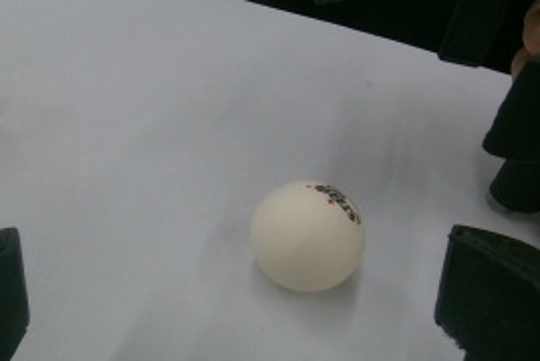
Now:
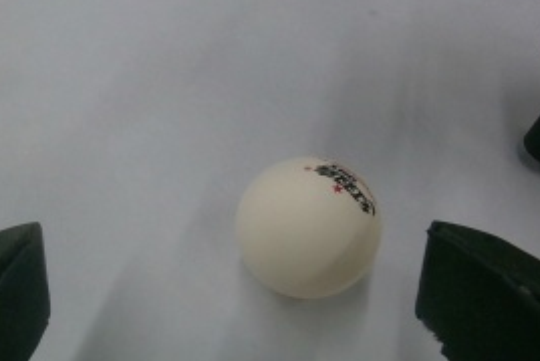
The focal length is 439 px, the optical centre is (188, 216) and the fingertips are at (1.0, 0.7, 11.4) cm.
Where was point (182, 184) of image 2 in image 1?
[206, 205]
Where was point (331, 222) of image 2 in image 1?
[326, 228]
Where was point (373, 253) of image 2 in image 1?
[359, 255]
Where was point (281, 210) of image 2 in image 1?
[287, 216]
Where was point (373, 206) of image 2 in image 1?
[358, 217]
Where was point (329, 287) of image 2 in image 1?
[324, 282]
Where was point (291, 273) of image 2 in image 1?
[293, 270]
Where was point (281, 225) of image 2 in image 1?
[287, 227]
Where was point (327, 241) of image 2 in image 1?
[322, 240]
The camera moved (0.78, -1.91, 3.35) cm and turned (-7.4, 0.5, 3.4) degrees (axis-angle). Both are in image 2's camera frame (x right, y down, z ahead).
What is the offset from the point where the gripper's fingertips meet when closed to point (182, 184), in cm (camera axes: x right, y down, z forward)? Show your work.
In image 1: (206, 205)
Lens distortion: small
Without the rotation = (206, 205) rotated by (7.4, -0.5, -3.4) degrees = (200, 147)
Parallax in y = 147 - 184 = -37 px
Pixels from centre = 147 - 216 = -69 px
Depth = (focal length × move down - pixels from centre × move ahead) / parallax = (439 × (-1.91) - (-69) × 3.35) / (-37) = (-838.49 - (-231.15)) / (-37) = -607.34 / (-37) = 16.4 cm
Right of the camera = (x - centre x) × depth / focal length = (182 - 188) × 16.4 / 439 = -0.2 cm
Down from the camera = (y - centre y) × depth / focal length = (184 - 216) × 16.4 / 439 = -1.2 cm
Offset = (right, down, depth) - fingertips = (-0.2, -1.2, 16.4) - (1.0, 0.7, 11.4) = (-1.2, -1.9, 5.0) cm
Would the fingertips close on that exact spot? no
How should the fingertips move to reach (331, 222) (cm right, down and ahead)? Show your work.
In image 1: (326, 228)
Lens distortion: small
Without the rotation = (326, 228) rotated by (7.4, -0.5, -3.4) degrees = (321, 163)
Parallax in y = 163 - 222 = -59 px
Pixels from centre = 163 - 216 = -53 px
Depth = (focal length × move down - pixels from centre × move ahead) / parallax = (439 × (-1.91) - (-53) × 3.35) / (-59) = (-838.49 - (-177.55)) / (-59) = -660.94 / (-59) = 11.2 cm
Right of the camera = (x - centre x) × depth / focal length = (331 - 188) × 11.2 / 439 = 3.6 cm
Down from the camera = (y - centre y) × depth / focal length = (222 - 216) × 11.2 / 439 = 0.2 cm
Offset = (right, down, depth) - fingertips = (3.6, 0.2, 11.2) - (1.0, 0.7, 11.4) = (2.6, -0.5, -0.2) cm
Would the fingertips close on that exact spot? maybe
